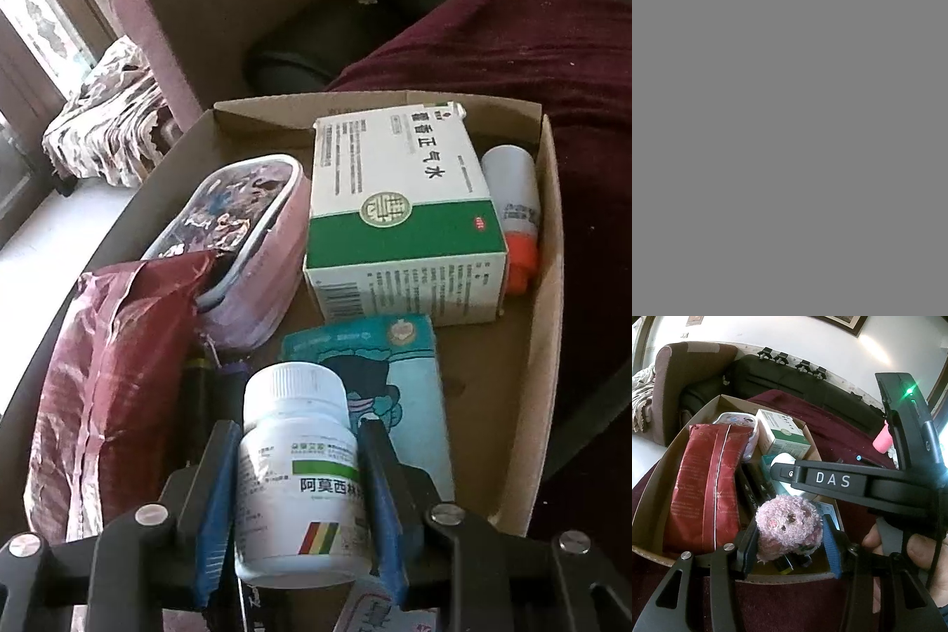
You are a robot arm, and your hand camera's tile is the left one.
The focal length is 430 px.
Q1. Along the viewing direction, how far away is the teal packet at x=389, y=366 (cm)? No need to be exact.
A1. 14 cm, roughly.

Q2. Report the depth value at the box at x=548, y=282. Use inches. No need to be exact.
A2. 5 in from the camera.

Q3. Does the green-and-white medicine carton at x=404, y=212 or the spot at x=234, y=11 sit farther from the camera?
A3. That would be the spot at x=234, y=11.

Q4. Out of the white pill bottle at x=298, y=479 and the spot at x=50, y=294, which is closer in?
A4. Looks like the white pill bottle at x=298, y=479.

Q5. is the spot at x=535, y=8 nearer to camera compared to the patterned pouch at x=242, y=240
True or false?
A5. false

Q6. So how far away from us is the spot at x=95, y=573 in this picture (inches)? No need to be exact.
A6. Roughly 2 in from the viewpoint.

